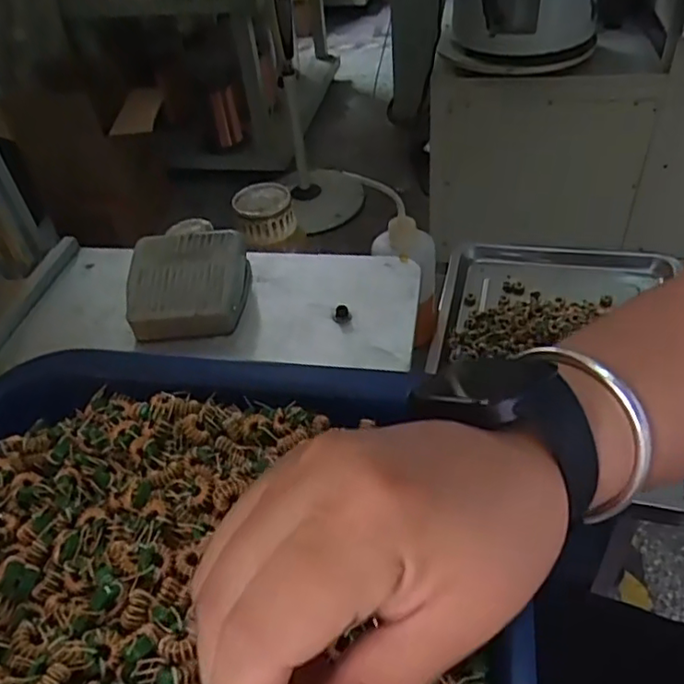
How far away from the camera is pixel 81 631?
23.4cm

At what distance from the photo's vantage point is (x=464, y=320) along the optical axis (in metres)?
0.794

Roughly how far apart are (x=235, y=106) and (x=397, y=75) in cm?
62.2

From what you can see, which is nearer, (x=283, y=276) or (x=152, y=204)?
(x=283, y=276)

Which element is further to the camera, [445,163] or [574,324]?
[445,163]

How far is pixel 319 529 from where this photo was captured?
14.1cm

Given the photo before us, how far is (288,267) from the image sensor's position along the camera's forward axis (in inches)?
18.31

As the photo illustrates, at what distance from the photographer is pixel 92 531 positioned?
0.271 metres

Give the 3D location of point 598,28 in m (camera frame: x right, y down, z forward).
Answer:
(0.510, -0.623, 1.217)

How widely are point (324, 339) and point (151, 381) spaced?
0.118 m

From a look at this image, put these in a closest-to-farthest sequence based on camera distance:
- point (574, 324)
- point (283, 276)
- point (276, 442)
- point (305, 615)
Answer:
point (305, 615)
point (276, 442)
point (283, 276)
point (574, 324)

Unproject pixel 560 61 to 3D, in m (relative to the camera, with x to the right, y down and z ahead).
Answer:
(0.444, -0.572, 1.249)

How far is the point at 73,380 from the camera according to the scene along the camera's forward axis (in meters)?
0.346

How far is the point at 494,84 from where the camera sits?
1.304 metres

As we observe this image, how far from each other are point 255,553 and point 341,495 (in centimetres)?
2.7

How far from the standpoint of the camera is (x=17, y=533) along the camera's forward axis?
0.899 ft

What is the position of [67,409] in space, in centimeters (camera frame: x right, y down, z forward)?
(-15.6, 3.8, 34.8)

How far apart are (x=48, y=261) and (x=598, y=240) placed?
4.637 ft

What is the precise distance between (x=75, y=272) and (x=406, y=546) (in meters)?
0.433

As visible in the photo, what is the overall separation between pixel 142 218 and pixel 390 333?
1.728 meters

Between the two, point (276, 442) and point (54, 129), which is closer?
point (276, 442)

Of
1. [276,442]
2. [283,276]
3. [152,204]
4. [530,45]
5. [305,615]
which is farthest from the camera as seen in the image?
[152,204]

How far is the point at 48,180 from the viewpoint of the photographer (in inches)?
71.35
